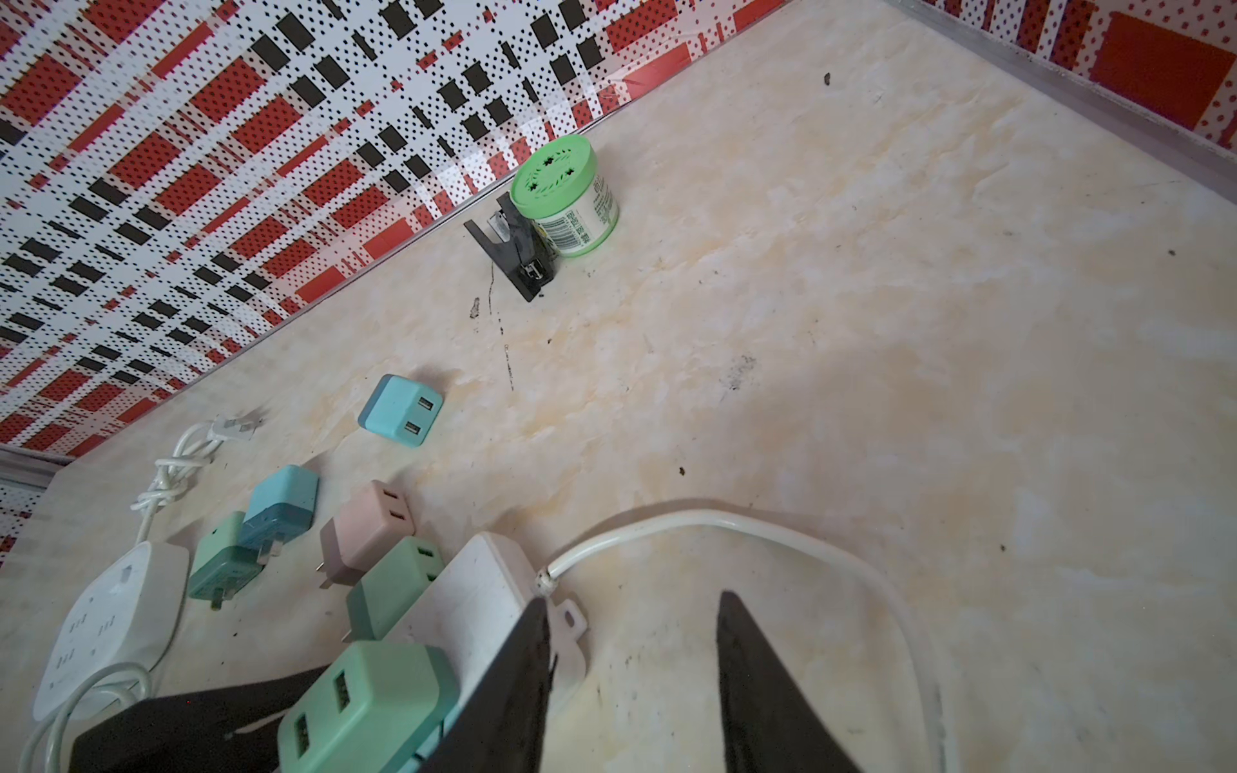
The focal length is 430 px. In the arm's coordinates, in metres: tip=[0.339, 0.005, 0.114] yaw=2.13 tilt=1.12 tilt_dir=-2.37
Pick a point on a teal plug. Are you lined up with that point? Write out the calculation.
Teal plug: pixel (225, 565)
Where the gripper would land if it went straight down: (729, 657)
Gap right in the picture ~ -0.344 m
Gap up in the picture ~ 0.064 m
Picture right, in the arm's axes = (cos(yaw), sin(yaw)) = (cos(2.13), sin(2.13)) = (-0.531, 0.848)
Picture up, in the arm's axes = (-sin(yaw), cos(yaw)) = (-0.848, -0.531)
Move = gap right * picture right + gap up * picture up = -0.344 * (-0.531, 0.848) + 0.064 * (-0.848, -0.531) = (0.128, -0.326) m
Target = tip + move = (0.339, 0.005) + (0.128, -0.326) = (0.467, -0.321) m
Length of the move = sqrt(0.128**2 + (-0.326)**2) = 0.350 m
Lined up (within 0.02 m)? 0.350 >= 0.02, so no
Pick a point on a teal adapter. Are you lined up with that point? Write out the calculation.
Teal adapter: pixel (401, 575)
Where the gripper would land if it went straight down: (729, 657)
Gap right in the picture ~ -0.164 m
Gap up in the picture ~ 0.040 m
Picture right, in the arm's axes = (cos(yaw), sin(yaw)) = (cos(2.13), sin(2.13)) = (-0.531, 0.848)
Picture up, in the arm's axes = (-sin(yaw), cos(yaw)) = (-0.848, -0.531)
Move = gap right * picture right + gap up * picture up = -0.164 * (-0.531, 0.848) + 0.040 * (-0.848, -0.531) = (0.053, -0.160) m
Target = tip + move = (0.339, 0.005) + (0.053, -0.160) = (0.392, -0.155) m
Length of the move = sqrt(0.053**2 + (-0.160)**2) = 0.169 m
Lined up (within 0.02 m)? 0.169 >= 0.02, so no
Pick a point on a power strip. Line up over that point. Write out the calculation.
Power strip: pixel (118, 626)
Where the gripper would land if it went straight down: (729, 657)
Gap right in the picture ~ -0.437 m
Gap up in the picture ~ 0.034 m
Picture right, in the arm's axes = (cos(yaw), sin(yaw)) = (cos(2.13), sin(2.13)) = (-0.531, 0.848)
Picture up, in the arm's axes = (-sin(yaw), cos(yaw)) = (-0.848, -0.531)
Move = gap right * picture right + gap up * picture up = -0.437 * (-0.531, 0.848) + 0.034 * (-0.848, -0.531) = (0.203, -0.389) m
Target = tip + move = (0.339, 0.005) + (0.203, -0.389) = (0.542, -0.384) m
Length of the move = sqrt(0.203**2 + (-0.389)**2) = 0.439 m
Lined up before the move (within 0.02 m)? 0.439 >= 0.02, so no
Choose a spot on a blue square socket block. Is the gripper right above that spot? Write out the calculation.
Blue square socket block: pixel (401, 409)
Where the gripper would land if it went straight down: (729, 657)
Gap right in the picture ~ -0.199 m
Gap up in the picture ~ 0.144 m
Picture right, in the arm's axes = (cos(yaw), sin(yaw)) = (cos(2.13), sin(2.13)) = (-0.531, 0.848)
Picture up, in the arm's axes = (-sin(yaw), cos(yaw)) = (-0.848, -0.531)
Move = gap right * picture right + gap up * picture up = -0.199 * (-0.531, 0.848) + 0.144 * (-0.848, -0.531) = (-0.016, -0.245) m
Target = tip + move = (0.339, 0.005) + (-0.016, -0.245) = (0.323, -0.240) m
Length of the move = sqrt((-0.016)**2 + (-0.245)**2) = 0.246 m
Lined up (within 0.02 m)? 0.246 >= 0.02, so no
